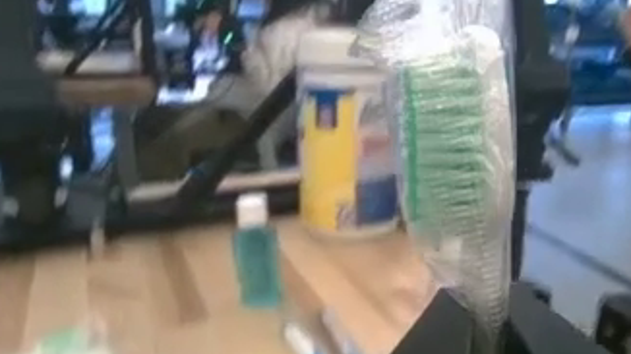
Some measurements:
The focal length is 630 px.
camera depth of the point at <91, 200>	71.7 cm
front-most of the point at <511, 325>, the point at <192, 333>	The point at <511, 325>
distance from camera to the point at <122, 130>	210.8 cm
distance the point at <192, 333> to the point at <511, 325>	43.9 cm
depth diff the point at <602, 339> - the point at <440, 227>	30.6 cm
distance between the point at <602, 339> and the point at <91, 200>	54.0 cm
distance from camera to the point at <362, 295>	54.3 cm
